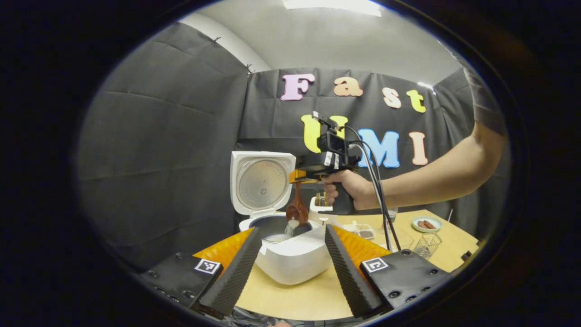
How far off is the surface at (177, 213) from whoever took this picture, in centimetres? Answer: 60.7 centimetres.
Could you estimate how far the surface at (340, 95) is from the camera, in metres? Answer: 0.989 metres.
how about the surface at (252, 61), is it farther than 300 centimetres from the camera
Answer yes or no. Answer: No.
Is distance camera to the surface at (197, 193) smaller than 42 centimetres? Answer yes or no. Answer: No.
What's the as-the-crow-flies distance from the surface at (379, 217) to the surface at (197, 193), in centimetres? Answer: 119.5 centimetres.
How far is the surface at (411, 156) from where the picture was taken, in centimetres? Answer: 83.6 centimetres.
